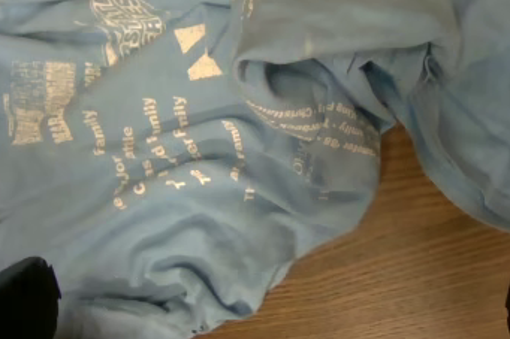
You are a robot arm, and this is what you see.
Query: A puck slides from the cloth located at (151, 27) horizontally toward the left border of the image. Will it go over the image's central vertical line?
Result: No
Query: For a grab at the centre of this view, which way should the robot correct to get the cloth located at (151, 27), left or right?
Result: Left
